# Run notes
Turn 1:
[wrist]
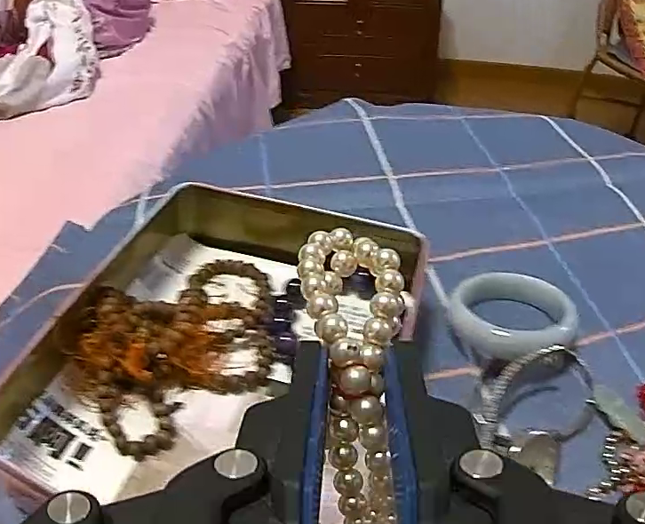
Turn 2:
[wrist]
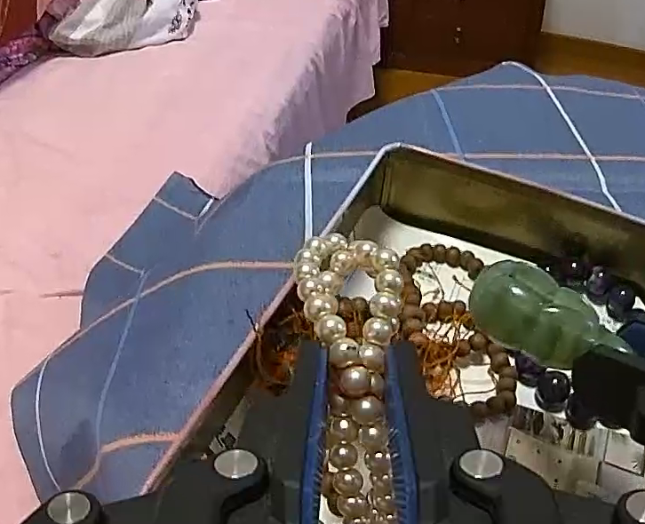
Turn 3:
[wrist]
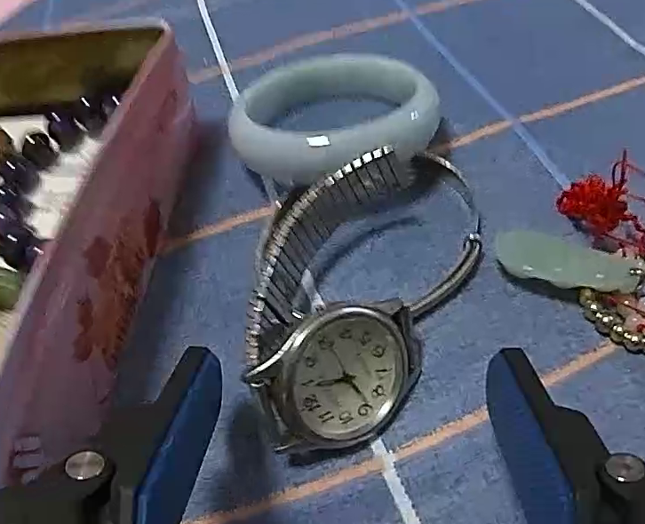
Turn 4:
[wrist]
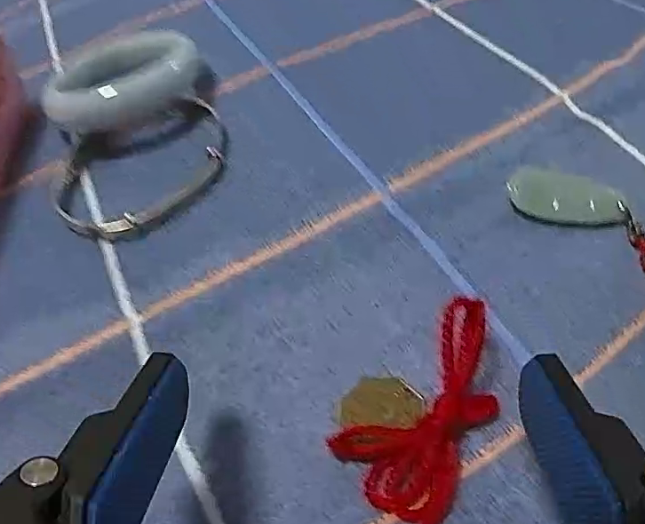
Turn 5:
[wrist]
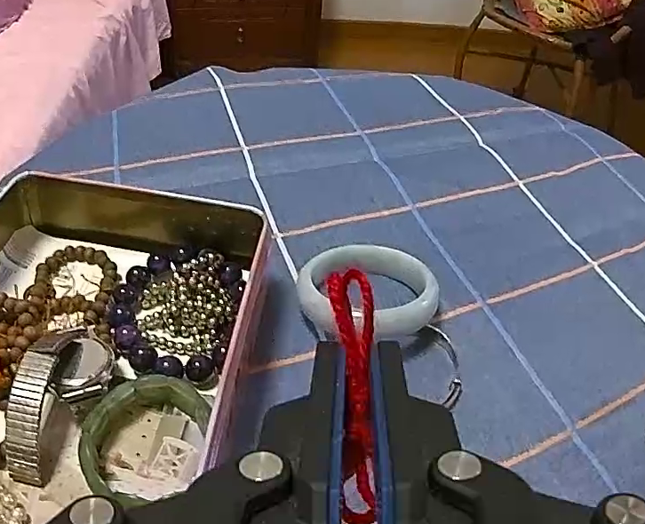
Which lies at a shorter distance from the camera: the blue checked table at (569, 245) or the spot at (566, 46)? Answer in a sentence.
Between the blue checked table at (569, 245) and the spot at (566, 46), the lens is nearest to the blue checked table at (569, 245).
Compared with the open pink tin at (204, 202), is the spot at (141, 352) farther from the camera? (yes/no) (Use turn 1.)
no
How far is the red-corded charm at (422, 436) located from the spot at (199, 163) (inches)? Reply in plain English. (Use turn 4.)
Straight-line distance, the red-corded charm at (422, 436) to the spot at (199, 163): 5.0 in.
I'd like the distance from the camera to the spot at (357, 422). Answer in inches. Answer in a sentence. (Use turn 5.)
The distance from the camera to the spot at (357, 422) is 4.2 in.
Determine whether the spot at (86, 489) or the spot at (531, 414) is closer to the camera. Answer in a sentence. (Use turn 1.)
Of the spot at (86, 489) and the spot at (531, 414), nearest the camera position is the spot at (86, 489).
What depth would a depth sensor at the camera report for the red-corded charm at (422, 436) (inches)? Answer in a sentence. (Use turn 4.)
The camera sees the red-corded charm at (422, 436) at a depth of 5.0 in.
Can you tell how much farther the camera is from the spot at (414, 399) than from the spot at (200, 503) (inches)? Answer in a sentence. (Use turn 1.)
The depth of the spot at (414, 399) exceeds that of the spot at (200, 503) by 1.0 in.
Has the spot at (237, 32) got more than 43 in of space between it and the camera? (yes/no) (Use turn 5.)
yes
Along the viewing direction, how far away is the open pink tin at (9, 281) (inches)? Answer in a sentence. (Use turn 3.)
The open pink tin at (9, 281) has a depth from the camera of 5.8 in.
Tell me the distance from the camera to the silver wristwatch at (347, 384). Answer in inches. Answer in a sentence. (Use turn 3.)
The distance from the camera to the silver wristwatch at (347, 384) is 4.9 in.
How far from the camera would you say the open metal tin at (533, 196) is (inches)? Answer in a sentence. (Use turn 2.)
The open metal tin at (533, 196) sits 9.1 in from the camera.
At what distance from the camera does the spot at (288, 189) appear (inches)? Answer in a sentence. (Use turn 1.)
The estimated depth of the spot at (288, 189) from the camera is 15.3 in.
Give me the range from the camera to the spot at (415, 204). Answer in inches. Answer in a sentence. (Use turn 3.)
Looking through the camera, the spot at (415, 204) is about 6.8 in away.
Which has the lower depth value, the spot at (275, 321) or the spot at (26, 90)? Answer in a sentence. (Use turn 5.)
The nearer to the camera, of the spot at (275, 321) and the spot at (26, 90), is the spot at (275, 321).
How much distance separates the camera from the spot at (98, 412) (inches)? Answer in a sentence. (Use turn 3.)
The camera is separated from the spot at (98, 412) by 5.2 in.
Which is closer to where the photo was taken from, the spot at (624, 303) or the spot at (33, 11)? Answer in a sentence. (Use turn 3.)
In the depth comparison of the spot at (624, 303) and the spot at (33, 11), the closer one is the spot at (624, 303).
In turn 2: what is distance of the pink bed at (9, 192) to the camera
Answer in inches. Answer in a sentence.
The distance between the lens and the pink bed at (9, 192) is 21.0 in.
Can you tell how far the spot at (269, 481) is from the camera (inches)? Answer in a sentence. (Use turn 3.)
Along the camera's viewing axis, the spot at (269, 481) is 5.0 in out.
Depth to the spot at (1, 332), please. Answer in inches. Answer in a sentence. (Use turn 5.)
The spot at (1, 332) sits 8.8 in from the camera.
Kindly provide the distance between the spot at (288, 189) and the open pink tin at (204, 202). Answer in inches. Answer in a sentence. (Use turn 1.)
A string stretched from the spot at (288, 189) to the open pink tin at (204, 202) would measure 3.3 in.
